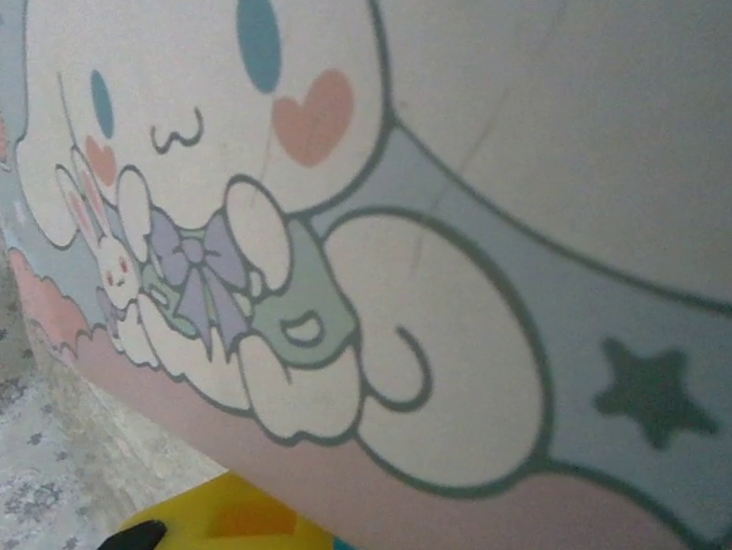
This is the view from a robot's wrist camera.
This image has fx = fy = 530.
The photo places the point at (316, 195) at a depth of 4.8 centimeters.
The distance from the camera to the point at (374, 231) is 4.6 centimeters.
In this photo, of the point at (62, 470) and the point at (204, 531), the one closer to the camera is the point at (204, 531).
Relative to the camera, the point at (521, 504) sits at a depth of 4.5 centimeters.
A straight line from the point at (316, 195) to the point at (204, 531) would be 4.3 centimeters long.
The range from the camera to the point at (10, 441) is 54.5 centimeters.
